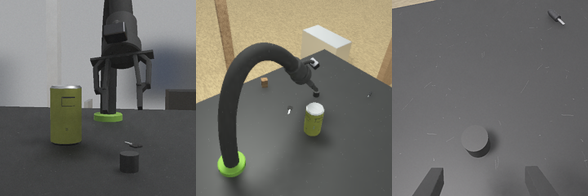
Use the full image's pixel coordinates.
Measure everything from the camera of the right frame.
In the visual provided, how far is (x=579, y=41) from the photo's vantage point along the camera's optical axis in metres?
0.28

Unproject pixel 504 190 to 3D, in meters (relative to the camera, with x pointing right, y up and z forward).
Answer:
(0.014, -0.095, 0.183)

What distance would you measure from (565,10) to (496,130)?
261mm

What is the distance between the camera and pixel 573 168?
0.615 ft

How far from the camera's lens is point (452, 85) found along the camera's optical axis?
0.26m

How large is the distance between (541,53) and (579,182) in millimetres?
181

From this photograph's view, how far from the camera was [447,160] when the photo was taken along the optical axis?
204mm

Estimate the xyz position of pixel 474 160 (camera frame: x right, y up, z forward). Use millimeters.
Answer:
(-17, -72, 201)

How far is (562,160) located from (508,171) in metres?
0.06

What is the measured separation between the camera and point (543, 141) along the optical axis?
0.20 m

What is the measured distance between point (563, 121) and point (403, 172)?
0.649 ft

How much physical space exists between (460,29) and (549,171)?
0.28 m

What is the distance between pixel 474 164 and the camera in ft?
0.65

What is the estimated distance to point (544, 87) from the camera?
0.800 feet

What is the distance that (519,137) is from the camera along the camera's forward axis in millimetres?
210

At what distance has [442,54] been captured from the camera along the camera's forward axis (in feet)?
0.98

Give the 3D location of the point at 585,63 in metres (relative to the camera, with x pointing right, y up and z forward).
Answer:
(0.136, 0.048, 0.257)
